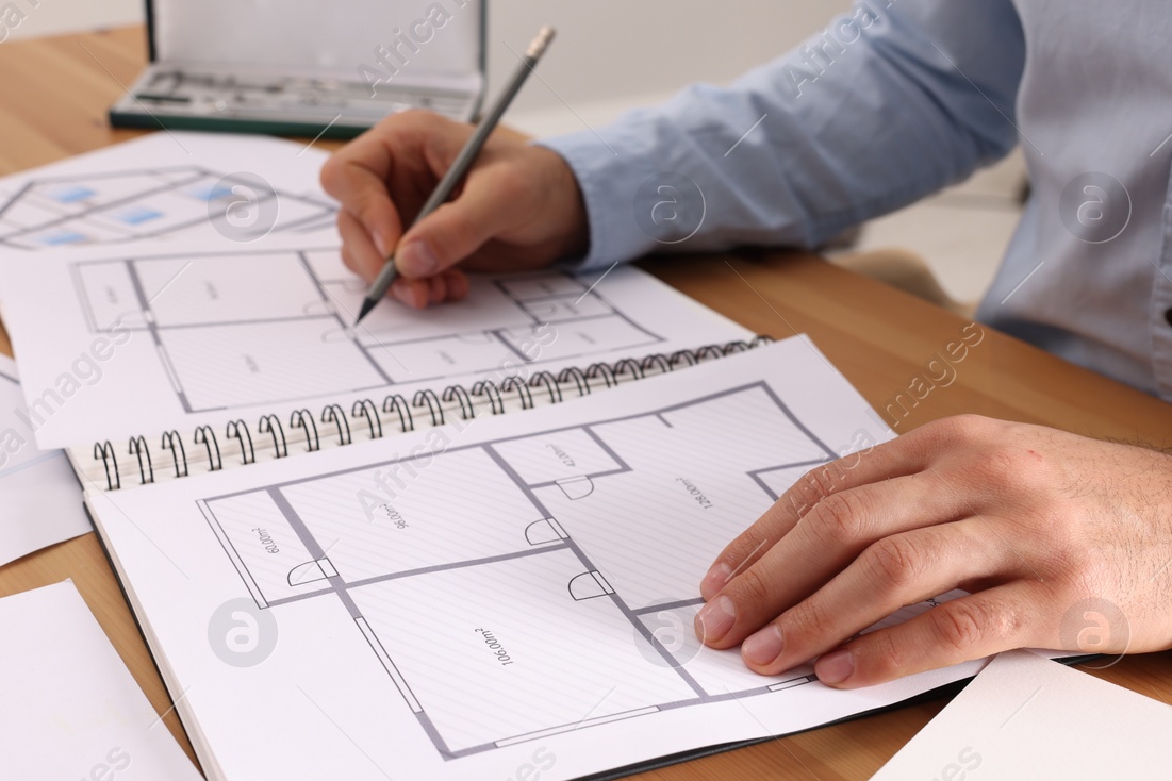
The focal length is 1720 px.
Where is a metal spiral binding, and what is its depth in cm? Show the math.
Position in the image: (396, 406)
Edges: (95, 478), (769, 341)
Apparent size = sqrt((769 - 95)**2 + (478 - 341)**2) = 688 px
Physical size ~ 27.9 cm
Distance from the camera = focal length * physical size / apparent size = 1720 * 27.9 / 688 = 69.8 cm
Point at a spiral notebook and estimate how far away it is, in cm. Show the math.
Position in the image: (482, 597)
Edges: (169, 679), (885, 434)
Apparent size = sqrt((885 - 169)**2 + (679 - 434)**2) = 757 px
Physical size ~ 26.3 cm
Distance from the camera = focal length * physical size / apparent size = 1720 * 26.3 / 757 = 59.8 cm
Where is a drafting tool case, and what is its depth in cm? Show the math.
Position in the image: (306, 39)
Edges: (149, 46), (482, 29)
Apparent size = sqrt((482 - 149)**2 + (46 - 29)**2) = 333 px
Physical size ~ 20.1 cm
Distance from the camera = focal length * physical size / apparent size = 1720 * 20.1 / 333 = 103.8 cm
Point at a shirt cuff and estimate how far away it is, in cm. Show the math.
Position in the image: (600, 197)
Edges: (578, 133), (621, 261)
Apparent size = sqrt((621 - 578)**2 + (261 - 133)**2) = 135 px
Physical size ~ 6.7 cm
Distance from the camera = focal length * physical size / apparent size = 1720 * 6.7 / 135 = 85.4 cm
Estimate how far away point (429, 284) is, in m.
0.814
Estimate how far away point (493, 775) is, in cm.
54.2
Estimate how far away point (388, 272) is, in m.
0.796
